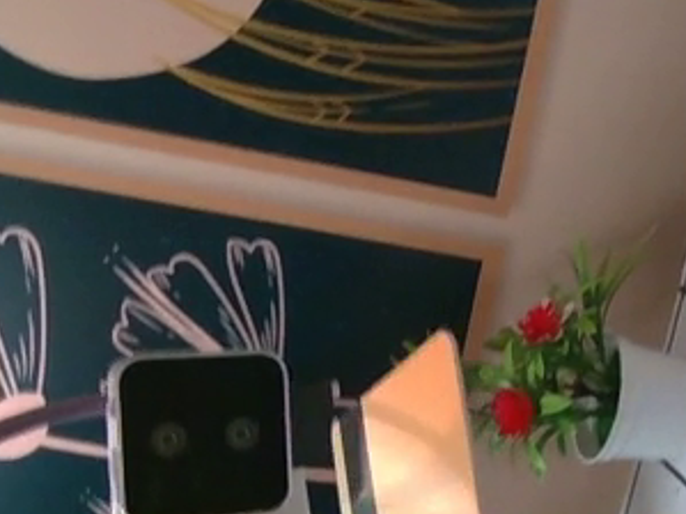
what is distance between point (90, 370) and point (235, 56)
(Unit: mm) Answer in a sentence.

It's about 229mm.

Tell me how far into the scene point (365, 363) sits, measured from the camera. (Unit: mm) Tell me briefly.

630mm, roughly.

what depth is point (572, 104) at
(Unit: mm) Tell me briefly.

603mm from the camera.

What's the depth to point (359, 136), in mm? Answer in a sentence.

Point (359, 136) sits about 609mm away.

Judge whether point (235, 56) lies more than 440mm away from the camera.

Yes

How far does point (154, 285) lie from the point of view of this shot, in mm? Tell me briefly.

Close to 619mm.

